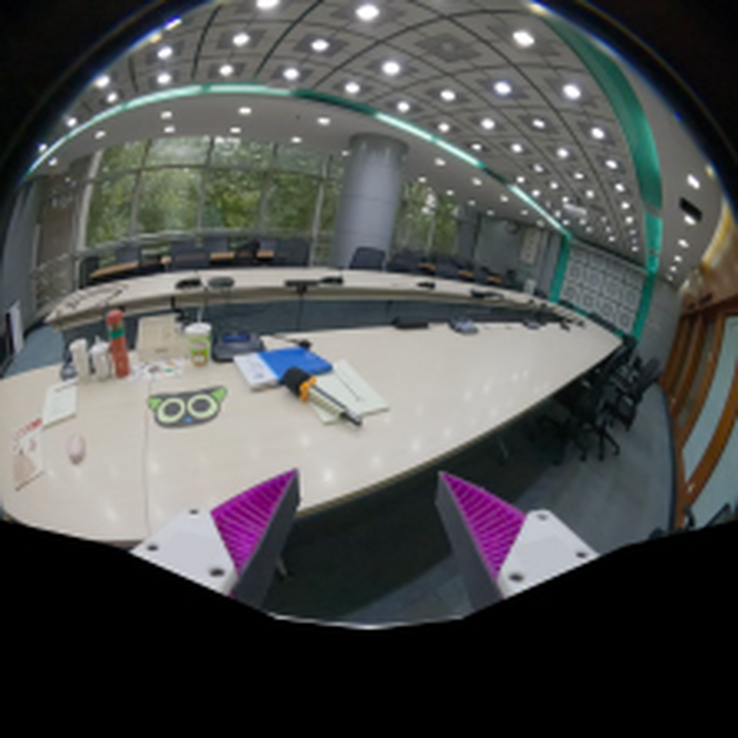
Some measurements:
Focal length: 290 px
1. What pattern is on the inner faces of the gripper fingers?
They have ridged lines across a bright purple surface.
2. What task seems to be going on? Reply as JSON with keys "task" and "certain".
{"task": "an open gripper is facing a table of assorted items, perhaps about to pick something up", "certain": false}
3. I need to know which is nearer the camera, the long curved white table at (446, 397) or point (301, 482).
Point (301, 482) is nearer the lens.
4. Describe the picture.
A fisheye view shows an open two-fingered gripper in front of a long pale table with assorted items on it, in a large meeting room with many ceiling lights, chairs and tall windows.
5. How far from point (505, 495) is the long curved white table at (446, 397)? A rough figure will do.
Around 1.0 m, point to point.
